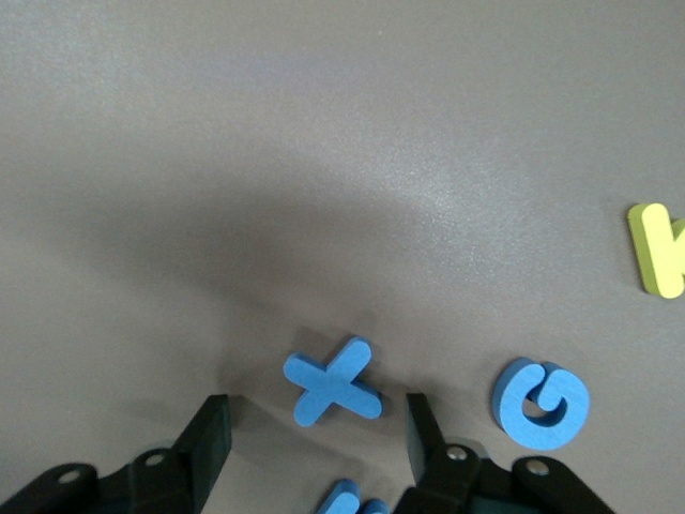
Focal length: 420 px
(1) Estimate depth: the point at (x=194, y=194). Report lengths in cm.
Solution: ~14.4 cm
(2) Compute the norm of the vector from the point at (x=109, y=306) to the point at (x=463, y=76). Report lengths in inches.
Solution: ~5.8 in
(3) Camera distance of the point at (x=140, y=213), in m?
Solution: ~0.144 m
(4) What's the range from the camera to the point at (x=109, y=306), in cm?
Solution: ~14.8 cm
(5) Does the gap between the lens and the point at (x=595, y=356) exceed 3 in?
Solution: yes
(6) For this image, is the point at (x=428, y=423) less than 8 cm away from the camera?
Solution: no
